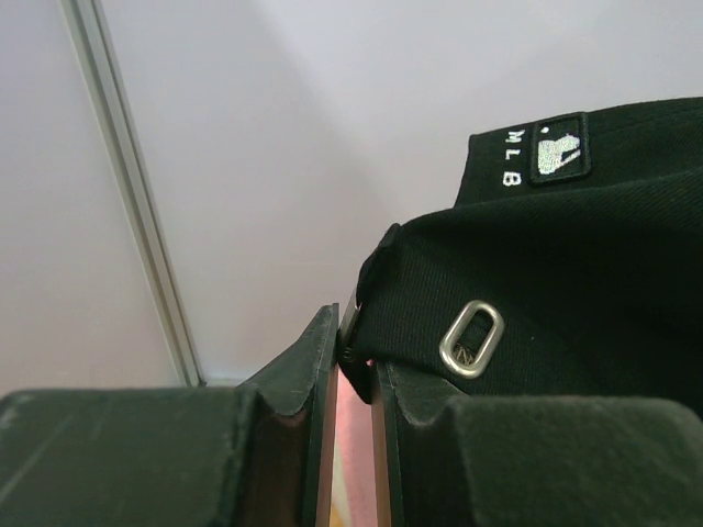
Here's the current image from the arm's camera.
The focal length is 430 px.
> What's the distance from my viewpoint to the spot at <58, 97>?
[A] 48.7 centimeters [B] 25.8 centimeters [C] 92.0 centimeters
[A] 48.7 centimeters
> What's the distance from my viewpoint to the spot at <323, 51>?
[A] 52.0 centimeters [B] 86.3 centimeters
[A] 52.0 centimeters
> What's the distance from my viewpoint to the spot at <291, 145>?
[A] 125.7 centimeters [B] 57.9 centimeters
[B] 57.9 centimeters
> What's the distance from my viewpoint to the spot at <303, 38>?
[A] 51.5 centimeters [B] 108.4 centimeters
[A] 51.5 centimeters
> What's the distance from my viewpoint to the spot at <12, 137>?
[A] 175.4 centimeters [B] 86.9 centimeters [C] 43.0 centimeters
[C] 43.0 centimeters
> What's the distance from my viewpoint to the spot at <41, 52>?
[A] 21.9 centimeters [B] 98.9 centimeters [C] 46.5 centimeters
[C] 46.5 centimeters
